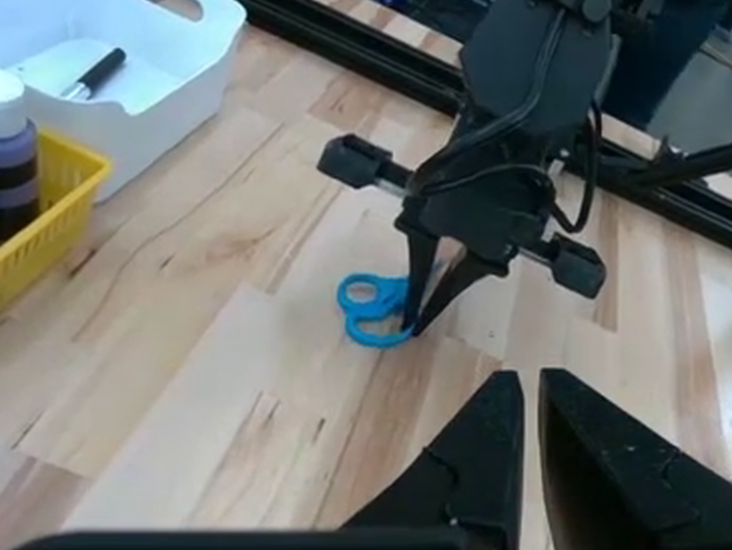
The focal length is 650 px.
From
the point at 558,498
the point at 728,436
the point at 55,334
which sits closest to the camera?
the point at 558,498

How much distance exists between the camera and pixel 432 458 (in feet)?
0.237

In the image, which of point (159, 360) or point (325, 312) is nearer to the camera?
point (159, 360)

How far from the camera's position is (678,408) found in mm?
446

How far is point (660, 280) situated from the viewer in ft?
1.837

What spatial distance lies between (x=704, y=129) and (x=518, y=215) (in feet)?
10.617

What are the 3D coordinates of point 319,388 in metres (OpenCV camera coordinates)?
(-0.025, 0.065, 0.381)

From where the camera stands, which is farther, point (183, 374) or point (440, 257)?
point (440, 257)

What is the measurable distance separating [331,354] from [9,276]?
167 millimetres

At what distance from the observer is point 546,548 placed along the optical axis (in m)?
0.341

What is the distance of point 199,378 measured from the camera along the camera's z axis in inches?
14.42

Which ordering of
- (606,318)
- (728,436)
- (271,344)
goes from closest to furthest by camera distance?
(271,344), (728,436), (606,318)

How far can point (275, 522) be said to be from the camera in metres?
0.319

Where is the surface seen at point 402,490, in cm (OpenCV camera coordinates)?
(0.4, 2.2, 6.5)

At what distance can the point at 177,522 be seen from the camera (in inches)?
12.16

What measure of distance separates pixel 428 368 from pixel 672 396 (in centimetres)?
19.5

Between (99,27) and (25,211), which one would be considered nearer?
(25,211)

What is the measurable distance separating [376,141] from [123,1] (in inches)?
8.60

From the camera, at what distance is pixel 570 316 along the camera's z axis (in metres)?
0.488

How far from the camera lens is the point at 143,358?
1.203ft

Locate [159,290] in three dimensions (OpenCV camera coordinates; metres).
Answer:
(-0.117, 0.009, 0.403)

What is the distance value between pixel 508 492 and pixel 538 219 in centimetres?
28.1

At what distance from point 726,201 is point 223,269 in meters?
0.553
